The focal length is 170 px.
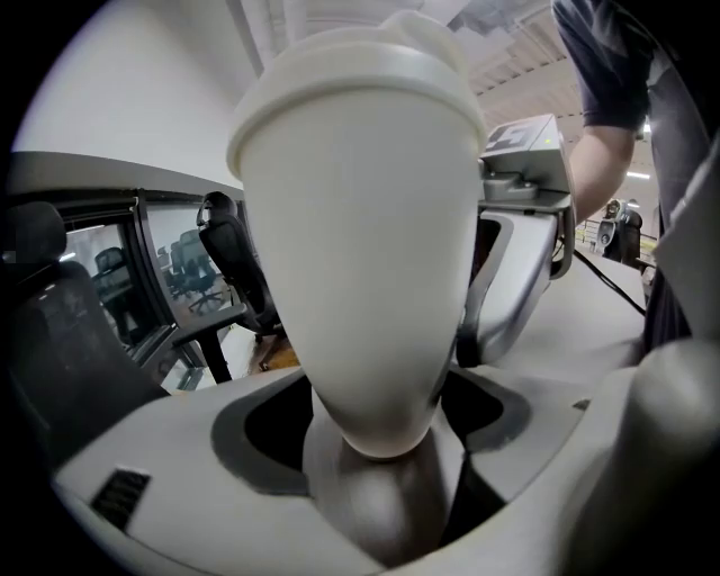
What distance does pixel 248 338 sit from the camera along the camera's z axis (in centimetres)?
112.5

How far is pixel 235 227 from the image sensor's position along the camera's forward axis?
622 mm

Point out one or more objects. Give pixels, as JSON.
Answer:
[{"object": "cup", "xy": [361, 224]}]

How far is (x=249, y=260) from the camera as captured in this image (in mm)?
744

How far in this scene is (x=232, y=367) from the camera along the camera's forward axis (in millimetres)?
877

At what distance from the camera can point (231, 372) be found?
83.6 cm

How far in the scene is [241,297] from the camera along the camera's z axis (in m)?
0.820
